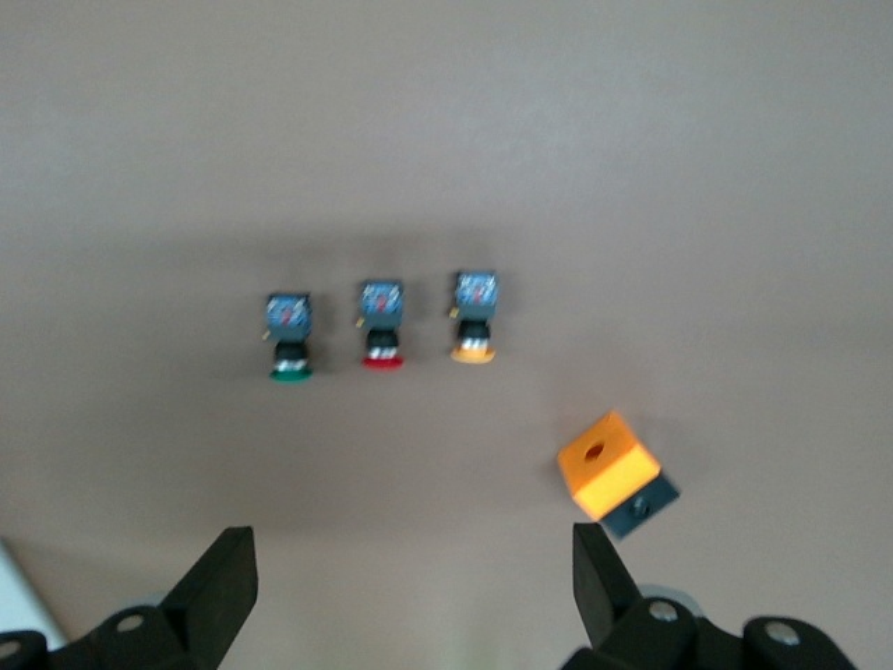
Ignoring sideways offset, the orange box located at (606, 464) is ahead of the fingertips along the gripper's pointing direction by 11.7 in.
